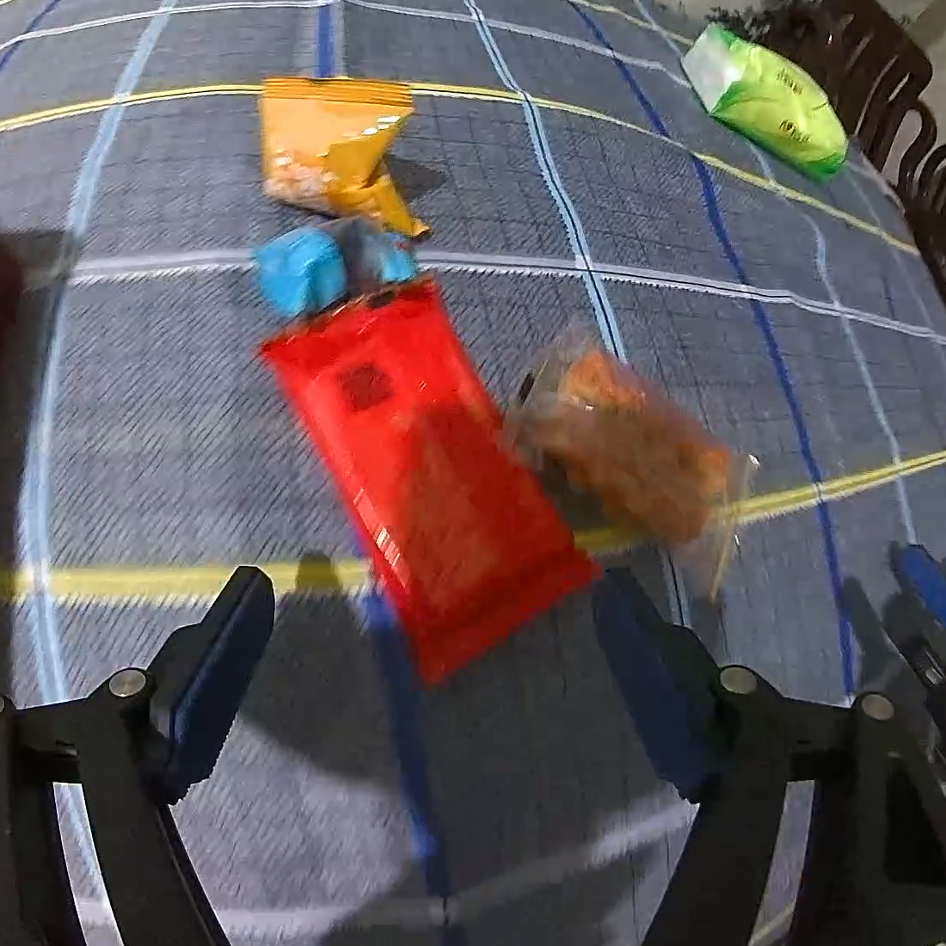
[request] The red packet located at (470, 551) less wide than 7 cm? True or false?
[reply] true
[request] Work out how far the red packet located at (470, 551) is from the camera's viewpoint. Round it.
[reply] 14 cm
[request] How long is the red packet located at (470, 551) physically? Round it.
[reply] 11 cm
